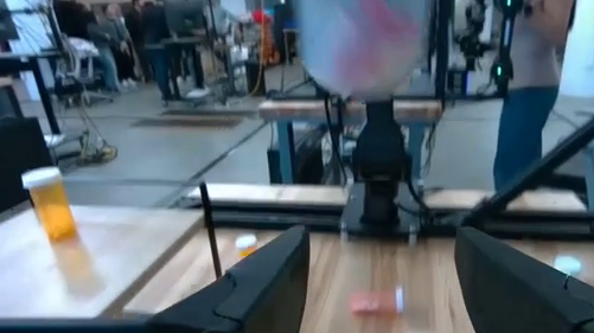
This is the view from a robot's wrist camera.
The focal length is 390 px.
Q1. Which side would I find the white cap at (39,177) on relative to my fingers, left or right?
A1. Left.

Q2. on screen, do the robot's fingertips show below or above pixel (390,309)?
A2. Above.

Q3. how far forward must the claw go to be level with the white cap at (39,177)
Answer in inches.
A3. Approximately 8.4 inches.

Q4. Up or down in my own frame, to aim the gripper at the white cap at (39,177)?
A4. Down.

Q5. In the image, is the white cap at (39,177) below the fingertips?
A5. No.

